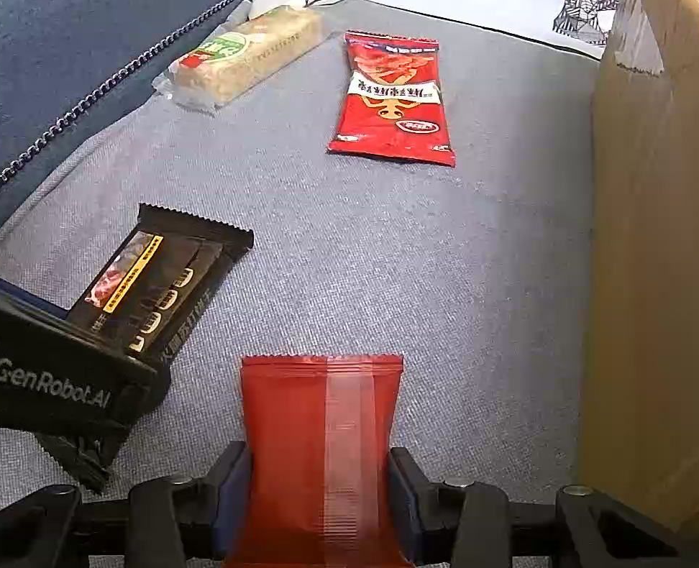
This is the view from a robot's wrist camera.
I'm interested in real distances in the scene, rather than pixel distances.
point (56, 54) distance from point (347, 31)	8.1 inches.
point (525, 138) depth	11.7 inches.
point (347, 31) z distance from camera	14.1 inches.
